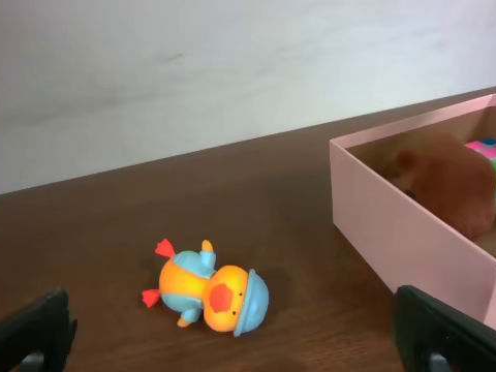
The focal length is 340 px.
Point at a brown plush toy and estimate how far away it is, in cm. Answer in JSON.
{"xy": [444, 175], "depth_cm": 28.0}
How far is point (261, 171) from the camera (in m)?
0.510
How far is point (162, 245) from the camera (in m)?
0.333
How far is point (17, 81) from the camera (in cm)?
52.8
